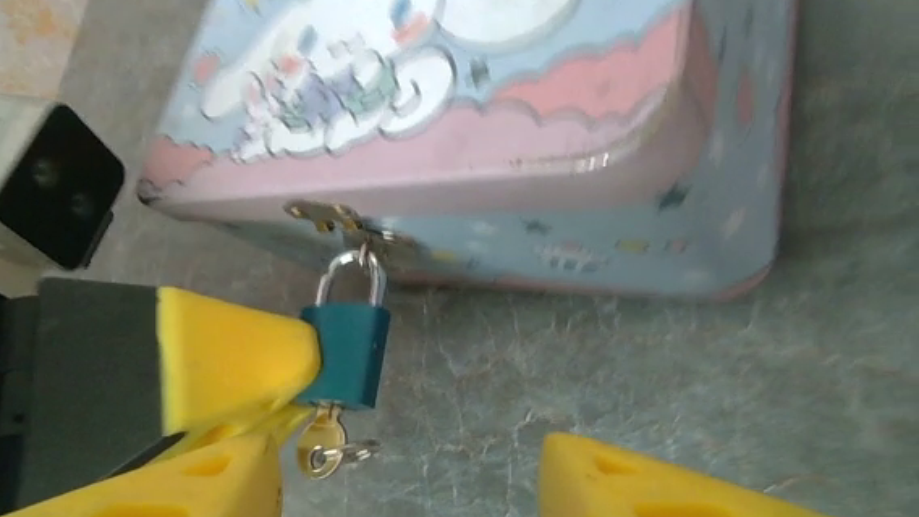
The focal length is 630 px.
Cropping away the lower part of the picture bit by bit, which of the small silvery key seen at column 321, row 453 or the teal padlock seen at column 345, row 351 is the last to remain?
the teal padlock
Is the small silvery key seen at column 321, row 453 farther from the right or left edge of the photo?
right
